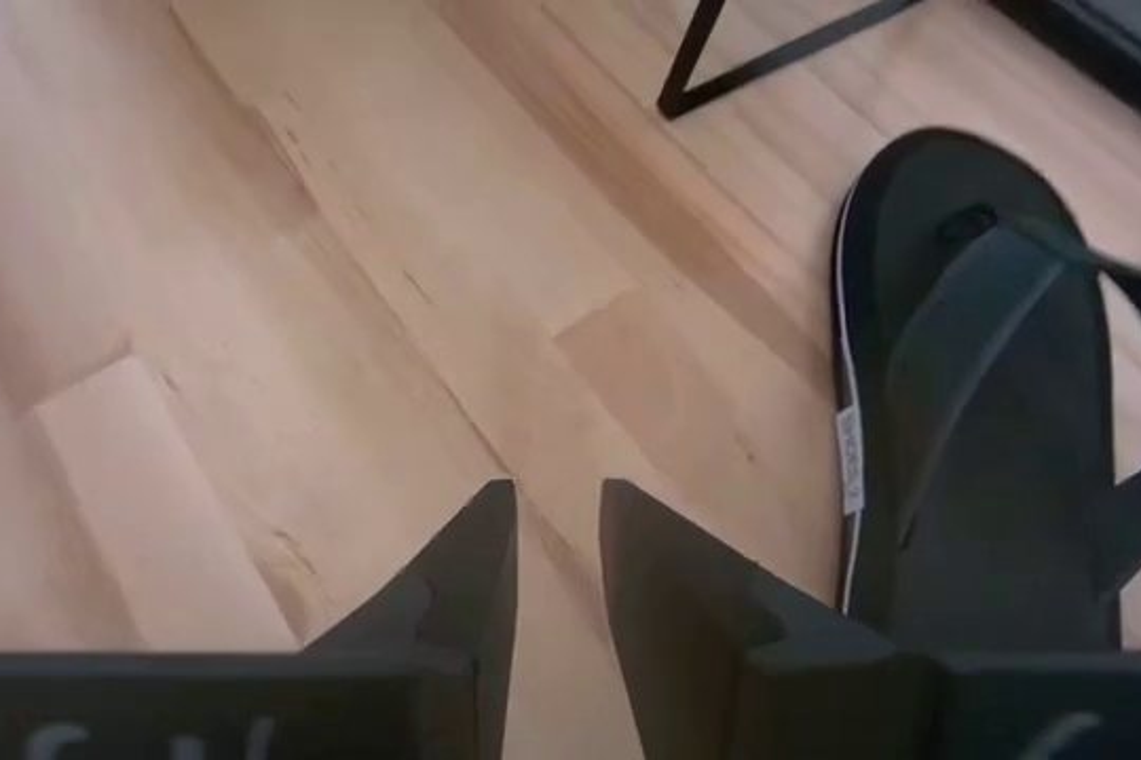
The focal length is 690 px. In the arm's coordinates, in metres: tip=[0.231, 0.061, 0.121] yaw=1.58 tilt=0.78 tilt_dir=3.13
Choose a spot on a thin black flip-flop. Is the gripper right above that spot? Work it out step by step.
Thin black flip-flop: at (1002, 539)
Going straight down, the gripper lands at: (525, 602)
Error right in the picture ≈ 0.163 m
Error up in the picture ≈ 0.018 m
Picture right, in the arm's axes = (cos(yaw), sin(yaw)) = (cos(1.58), sin(1.58)) = (-0.009, 1.000)
Picture up, in the arm's axes = (-sin(yaw), cos(yaw)) = (-1.000, -0.009)
Move = error right · picture right + error up · picture up = 0.163 · (-0.009, 1.000) + 0.018 · (-1.000, -0.009) = (-0.019, 0.163) m
New position = tip + move = (0.231, 0.061) + (-0.019, 0.163) = (0.212, 0.224) m
Length of the move = √((-0.019)² + 0.163²) = 0.164 m
Lined up (within 0.02 m)? 0.164 ≥ 0.02, so no
